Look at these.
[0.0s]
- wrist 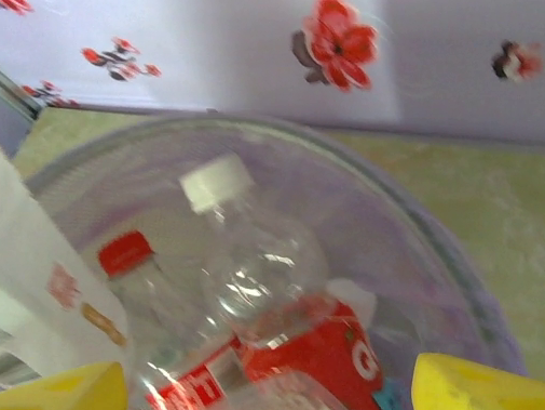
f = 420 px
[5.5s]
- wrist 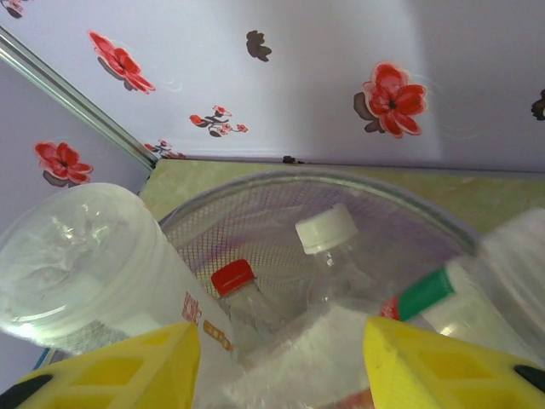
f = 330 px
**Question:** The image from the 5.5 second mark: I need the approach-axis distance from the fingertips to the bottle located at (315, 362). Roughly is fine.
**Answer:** about 6 centimetres

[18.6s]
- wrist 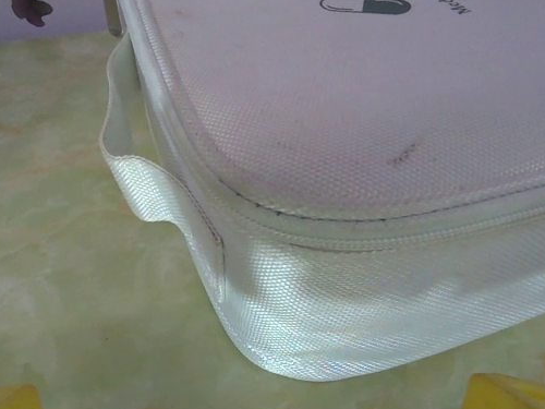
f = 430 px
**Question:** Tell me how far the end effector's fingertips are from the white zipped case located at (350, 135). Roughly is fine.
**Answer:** about 7 centimetres

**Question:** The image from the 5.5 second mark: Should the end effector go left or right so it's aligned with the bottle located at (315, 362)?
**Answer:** right

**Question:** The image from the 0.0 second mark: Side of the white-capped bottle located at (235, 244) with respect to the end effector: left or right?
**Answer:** left

